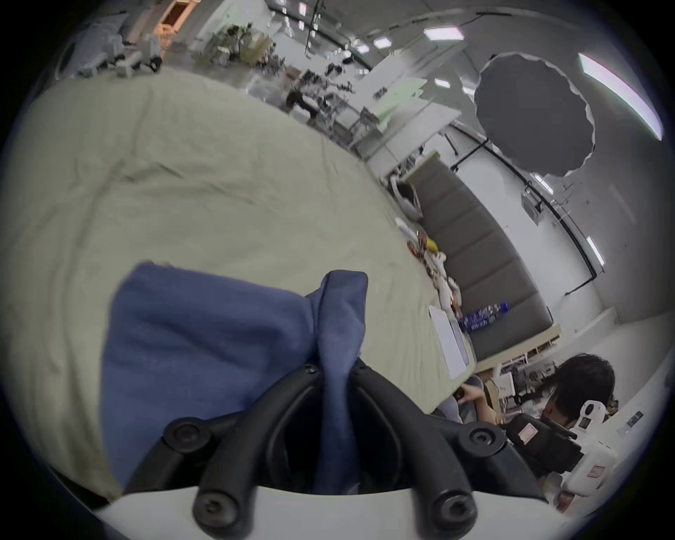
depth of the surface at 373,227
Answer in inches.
20.8in

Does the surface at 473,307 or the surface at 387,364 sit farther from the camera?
the surface at 473,307

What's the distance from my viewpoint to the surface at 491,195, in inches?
200.1in

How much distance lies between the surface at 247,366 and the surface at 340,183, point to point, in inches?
21.4in

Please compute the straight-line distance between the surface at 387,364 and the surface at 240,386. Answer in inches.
8.9in

